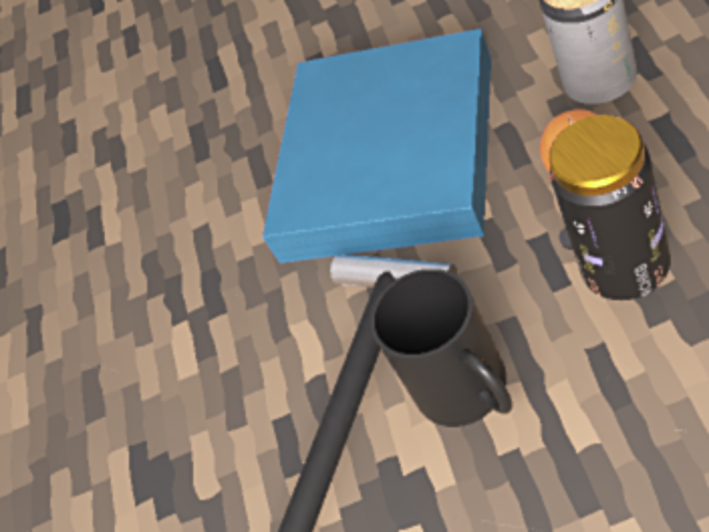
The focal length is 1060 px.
The distance between the lens and the jar at pixel 611,206 is 73.8 cm.
Relative to the camera, the box at pixel 383,150 sits at a depth of 97.1 cm.
Comparing how far the surface at 287,530 and the surface at 401,131 are from the camera, the nearer is the surface at 287,530.
